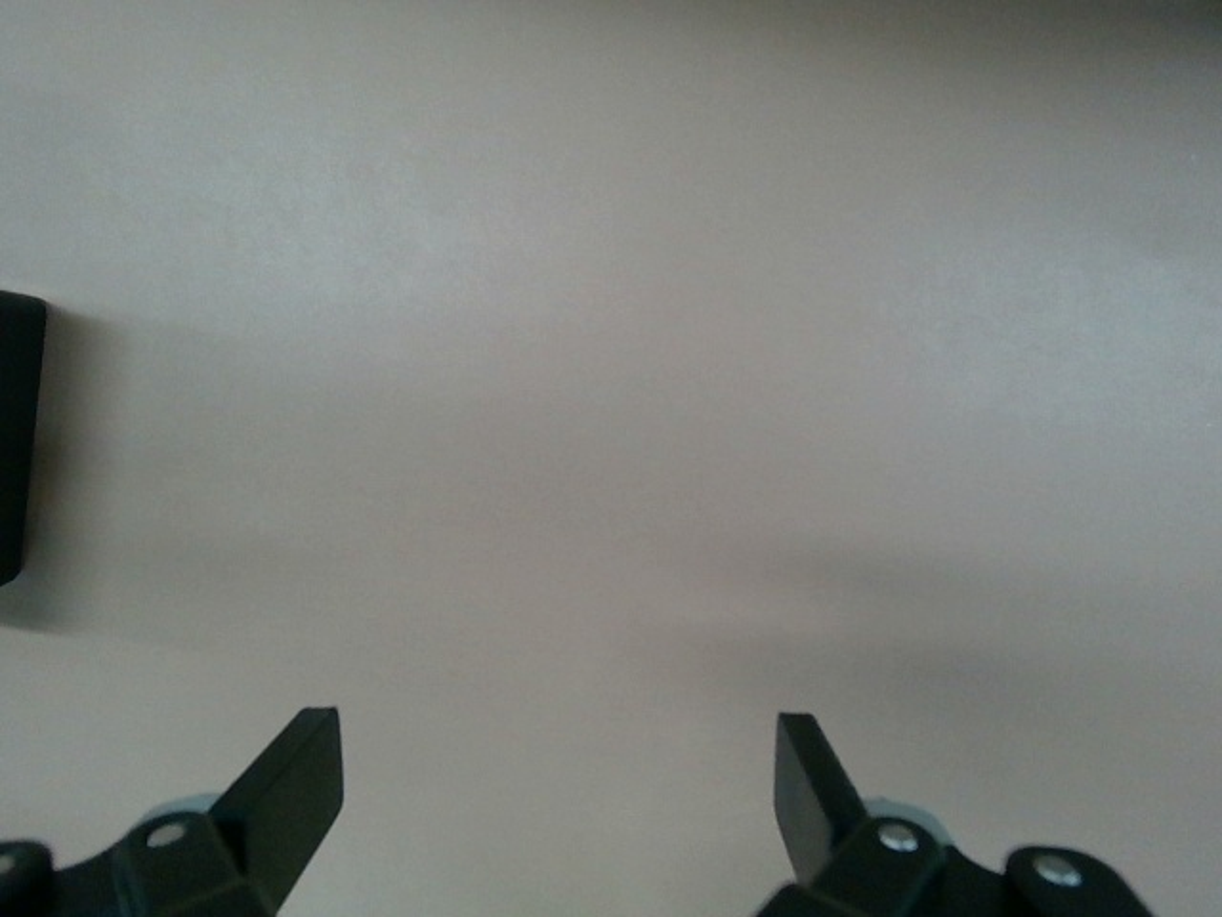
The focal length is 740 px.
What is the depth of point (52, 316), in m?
0.545
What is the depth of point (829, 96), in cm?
51.4
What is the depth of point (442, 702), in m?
0.577
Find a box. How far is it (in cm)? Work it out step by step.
Position in the image: (14, 440)
Endpoints: (23, 295), (23, 554)
Span in the image = 554 − 295 = 259 px
True span ≈ 20.0 cm
Distance from the camera = focal length × true span ÷ span in the image = 740 × 20.0 ÷ 259 = 57.1 cm
